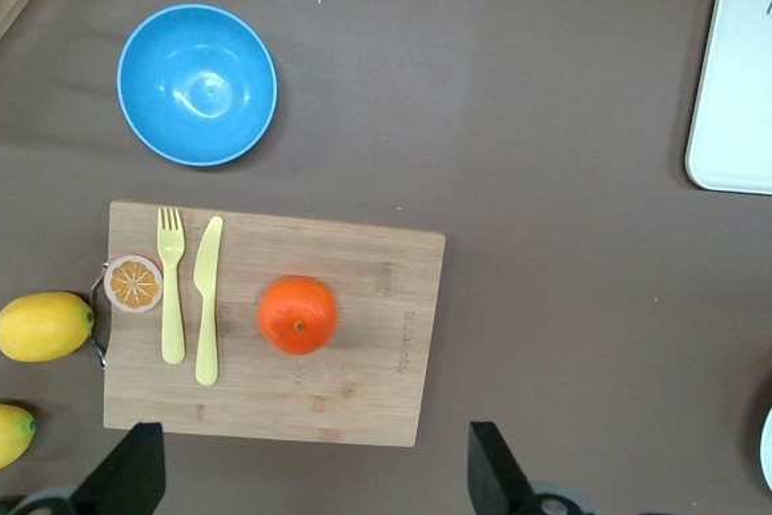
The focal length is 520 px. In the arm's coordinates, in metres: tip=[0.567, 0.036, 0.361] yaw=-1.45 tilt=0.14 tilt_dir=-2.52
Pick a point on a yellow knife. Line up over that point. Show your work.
Yellow knife: pixel (208, 252)
Where the gripper would land: (316, 227)
Error right in the picture ≈ -0.106 m
Error up in the picture ≈ -0.020 m
Picture right, in the arm's axes = (cos(yaw), sin(yaw)) = (cos(-1.45), sin(-1.45)) = (0.121, -0.993)
Picture up, in the arm's axes = (-sin(yaw), cos(yaw)) = (0.993, 0.121)
Move = error right × picture right + error up × picture up = -0.106 × (0.121, -0.993) + (-0.020) × (0.993, 0.121) = (-0.033, 0.103) m
New position = tip + move = (0.567, 0.036) + (-0.033, 0.103) = (0.534, 0.139) m
Distance to move = √((-0.033)² + 0.103²) = 0.108 m
Lined up to begin with (within 0.02 m)? 0.108 ≥ 0.02, so no
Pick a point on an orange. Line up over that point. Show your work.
Orange: pixel (297, 313)
Where the gripper would land: (316, 227)
Error right in the picture ≈ -0.019 m
Error up in the picture ≈ -0.068 m
Picture right, in the arm's axes = (cos(yaw), sin(yaw)) = (cos(-1.45), sin(-1.45)) = (0.121, -0.993)
Picture up, in the arm's axes = (-sin(yaw), cos(yaw)) = (0.993, 0.121)
Move = error right × picture right + error up × picture up = -0.019 × (0.121, -0.993) + (-0.068) × (0.993, 0.121) = (-0.070, 0.011) m
New position = tip + move = (0.567, 0.036) + (-0.070, 0.011) = (0.497, 0.047) m
Distance to move = √((-0.070)² + 0.011²) = 0.071 m
Lined up to begin with (within 0.02 m)? 0.071 ≥ 0.02, so no
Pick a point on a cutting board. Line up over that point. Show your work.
Cutting board: pixel (353, 391)
Where the gripper would land: (316, 227)
Error right in the picture ≈ 0.034 m
Error up in the picture ≈ -0.177 m
Picture right, in the arm's axes = (cos(yaw), sin(yaw)) = (cos(-1.45), sin(-1.45)) = (0.121, -0.993)
Picture up, in the arm's axes = (-sin(yaw), cos(yaw)) = (0.993, 0.121)
Move = error right × picture right + error up × picture up = 0.034 × (0.121, -0.993) + (-0.177) × (0.993, 0.121) = (-0.172, -0.055) m
New position = tip + move = (0.567, 0.036) + (-0.172, -0.055) = (0.395, -0.019) m
Distance to move = √((-0.172)² + (-0.055)²) = 0.181 m
Lined up to begin with (within 0.02 m)? 0.181 ≥ 0.02, so no
